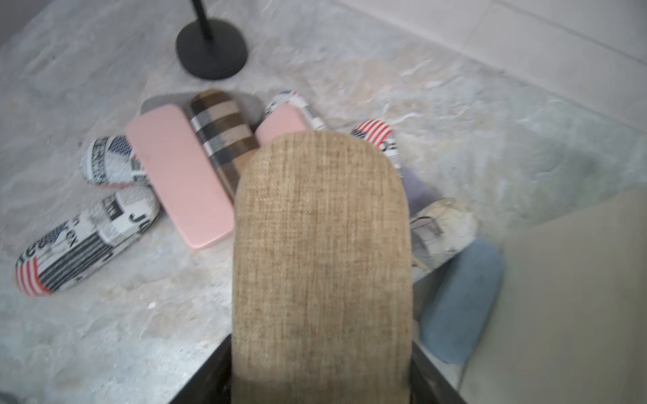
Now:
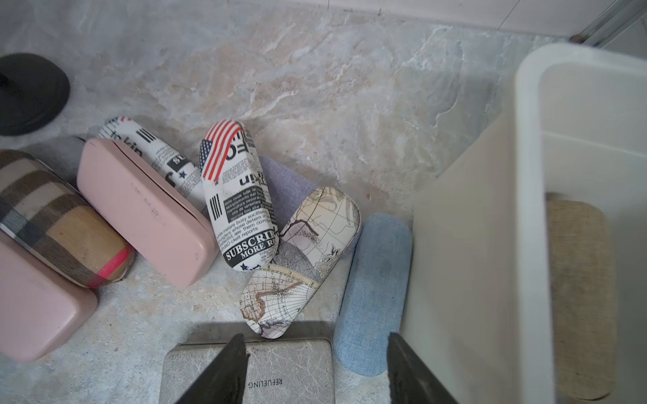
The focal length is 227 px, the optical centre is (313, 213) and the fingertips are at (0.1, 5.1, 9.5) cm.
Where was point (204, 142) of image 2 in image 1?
[357, 131]
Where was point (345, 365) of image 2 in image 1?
[429, 347]
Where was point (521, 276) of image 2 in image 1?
out of view
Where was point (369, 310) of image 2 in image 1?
[460, 308]
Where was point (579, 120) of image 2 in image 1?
out of view
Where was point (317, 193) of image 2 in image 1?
[447, 200]
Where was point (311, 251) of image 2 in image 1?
[432, 244]
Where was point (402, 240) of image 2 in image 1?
[497, 263]
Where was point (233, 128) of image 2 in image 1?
[387, 128]
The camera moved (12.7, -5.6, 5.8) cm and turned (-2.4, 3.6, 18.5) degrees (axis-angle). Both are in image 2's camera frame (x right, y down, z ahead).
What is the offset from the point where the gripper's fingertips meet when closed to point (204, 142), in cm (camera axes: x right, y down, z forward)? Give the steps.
In image 1: (357, 131)
Lens distortion: small
Corrected for the turn = (357, 131) rotated by (2.4, -3.6, -18.5) degrees = (313, 113)
Parallax in x = 313 - 204 = 109 px
Pixels from centre = 313 - 313 = 0 px
Depth = (focal length × move right - pixels from centre × move ahead) / parallax = (227 × 12.7 - 0 × 5.8) / 109 = (2882.9 - 0) / 109 = 2882.9 / 109 = 26.4 cm
Right of the camera ≈ -12.7 cm
Down from the camera ≈ -7.8 cm
From the fingertips = (right, down, depth) - fingertips = (-12.7, -7.8, 26.4) - (0.1, 5.1, 9.5) = (-12.8, -12.9, 16.9) cm
Between the fingers? no
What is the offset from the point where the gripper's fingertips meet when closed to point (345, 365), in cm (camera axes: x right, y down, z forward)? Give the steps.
In image 1: (429, 347)
Lens distortion: small
Corrected for the turn = (429, 347) rotated by (2.4, -3.6, -18.5) degrees = (442, 292)
Parallax in x = 442 - 345 = 97 px
Pixels from centre = 442 - 313 = 129 px
Depth = (focal length × move right - pixels from centre × move ahead) / parallax = (227 × 12.7 - 129 × 5.8) / 97 = (2882.9 - 748.2) / 97 = 2134.7 / 97 = 22.0 cm
Right of the camera ≈ 3.1 cm
Down from the camera ≈ 13.7 cm
From the fingertips = (right, down, depth) - fingertips = (3.1, 13.7, 22.0) - (0.1, 5.1, 9.5) = (3.0, 8.6, 12.5) cm
Between the fingers? no
